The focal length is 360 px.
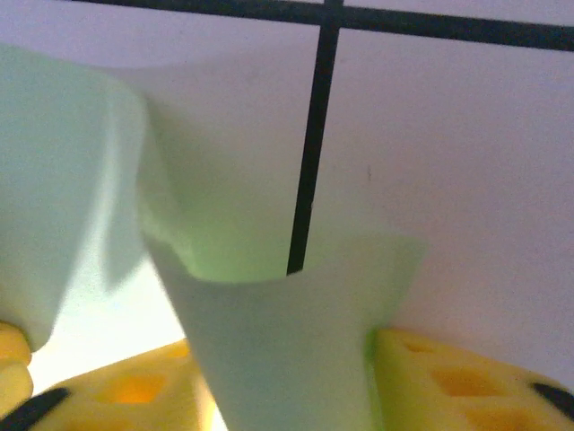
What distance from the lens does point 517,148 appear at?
2.79 inches

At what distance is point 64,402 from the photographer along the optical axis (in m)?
0.061

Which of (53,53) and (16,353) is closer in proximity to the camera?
(53,53)

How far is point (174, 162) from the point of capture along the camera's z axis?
88 millimetres

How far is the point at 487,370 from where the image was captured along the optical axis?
67 mm

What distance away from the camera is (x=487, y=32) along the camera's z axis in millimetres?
65

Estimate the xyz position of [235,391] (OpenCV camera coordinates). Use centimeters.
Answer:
(-1.6, 5.2, 10.7)

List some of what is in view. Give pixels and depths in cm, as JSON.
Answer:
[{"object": "sheet", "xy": [215, 197], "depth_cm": 8.9}]

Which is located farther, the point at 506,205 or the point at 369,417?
the point at 369,417

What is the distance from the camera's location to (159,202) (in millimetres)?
93

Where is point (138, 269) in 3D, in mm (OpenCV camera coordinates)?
(-43, 15, 102)

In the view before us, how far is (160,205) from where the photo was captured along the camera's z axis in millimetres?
93

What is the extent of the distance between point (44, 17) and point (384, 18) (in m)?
0.078

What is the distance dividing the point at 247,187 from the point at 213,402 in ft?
0.168

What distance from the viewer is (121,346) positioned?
0.376 ft

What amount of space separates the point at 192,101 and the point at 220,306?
0.179ft

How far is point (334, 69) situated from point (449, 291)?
57 millimetres

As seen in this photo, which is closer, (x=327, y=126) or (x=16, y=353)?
(x=327, y=126)
